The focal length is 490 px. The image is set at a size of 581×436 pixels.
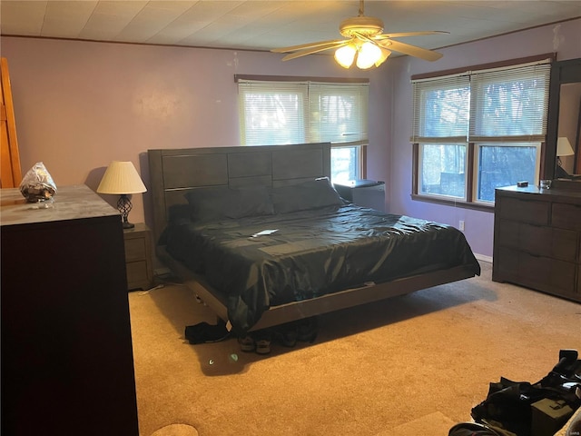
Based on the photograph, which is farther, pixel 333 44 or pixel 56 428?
pixel 333 44

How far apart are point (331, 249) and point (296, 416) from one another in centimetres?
119

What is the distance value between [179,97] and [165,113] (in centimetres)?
21

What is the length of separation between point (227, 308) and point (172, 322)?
2.81 feet

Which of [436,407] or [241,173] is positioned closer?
[436,407]

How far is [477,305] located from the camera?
154 inches

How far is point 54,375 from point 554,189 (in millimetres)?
4213

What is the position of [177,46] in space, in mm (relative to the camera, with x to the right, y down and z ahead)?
(-1097, -1661, 4719)

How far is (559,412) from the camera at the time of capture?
61.8 inches

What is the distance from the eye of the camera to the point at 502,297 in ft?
13.3

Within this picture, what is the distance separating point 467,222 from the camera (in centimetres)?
536

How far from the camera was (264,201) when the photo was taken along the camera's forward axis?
15.3ft

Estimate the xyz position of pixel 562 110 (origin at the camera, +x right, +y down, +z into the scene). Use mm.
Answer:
(2393, -947, 4277)

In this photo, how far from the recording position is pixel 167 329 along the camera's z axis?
3605mm

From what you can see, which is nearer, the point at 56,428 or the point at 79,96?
the point at 56,428

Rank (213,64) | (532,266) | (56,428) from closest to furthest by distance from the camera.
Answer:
(56,428)
(532,266)
(213,64)

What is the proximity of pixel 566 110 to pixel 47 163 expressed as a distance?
461cm

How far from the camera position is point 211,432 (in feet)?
7.70

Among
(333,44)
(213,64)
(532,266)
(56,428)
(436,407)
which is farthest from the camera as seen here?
(213,64)

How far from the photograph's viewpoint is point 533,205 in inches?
161

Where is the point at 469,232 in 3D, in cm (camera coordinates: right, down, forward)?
(197, 16, 534)

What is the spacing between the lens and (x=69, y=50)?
429 cm

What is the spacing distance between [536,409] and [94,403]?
139 cm
